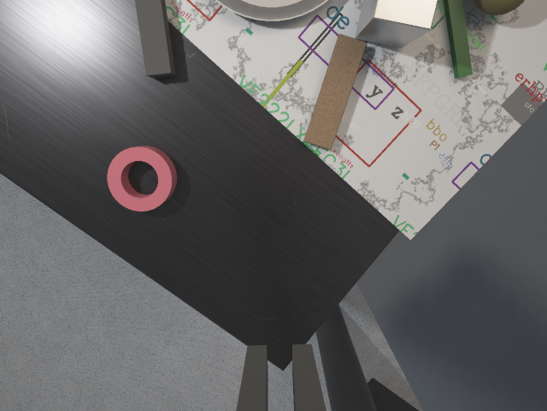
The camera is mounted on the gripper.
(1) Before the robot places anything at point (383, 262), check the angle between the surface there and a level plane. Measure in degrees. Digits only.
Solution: 90
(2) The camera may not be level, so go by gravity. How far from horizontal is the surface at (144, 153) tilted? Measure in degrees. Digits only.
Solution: 1
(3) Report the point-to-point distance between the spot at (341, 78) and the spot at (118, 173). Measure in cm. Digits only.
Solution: 20.4
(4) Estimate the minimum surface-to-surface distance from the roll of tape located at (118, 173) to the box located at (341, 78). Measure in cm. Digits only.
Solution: 11.6
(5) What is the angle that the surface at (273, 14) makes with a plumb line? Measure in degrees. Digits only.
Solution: 50
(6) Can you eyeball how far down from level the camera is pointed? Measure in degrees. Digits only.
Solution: 80
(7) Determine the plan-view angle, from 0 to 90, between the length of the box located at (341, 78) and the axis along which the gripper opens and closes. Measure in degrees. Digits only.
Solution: 71
